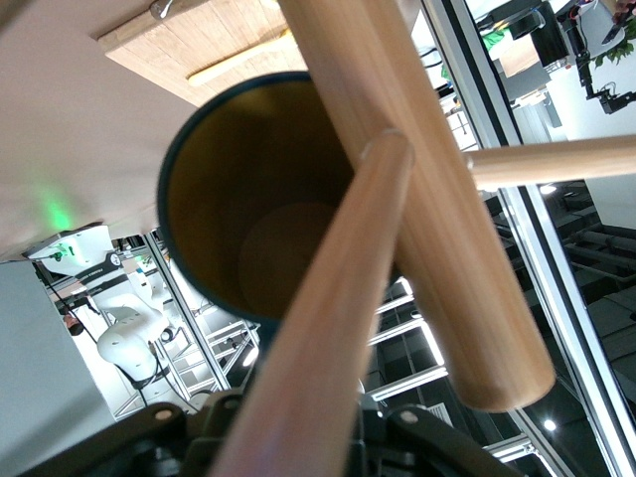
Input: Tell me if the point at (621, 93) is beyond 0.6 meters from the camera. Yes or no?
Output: yes
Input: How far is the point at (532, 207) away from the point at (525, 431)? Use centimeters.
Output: 97.6 centimeters
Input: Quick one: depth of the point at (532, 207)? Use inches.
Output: 19.9 inches
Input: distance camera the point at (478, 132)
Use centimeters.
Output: 51.0 centimeters
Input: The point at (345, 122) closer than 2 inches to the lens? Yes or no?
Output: no
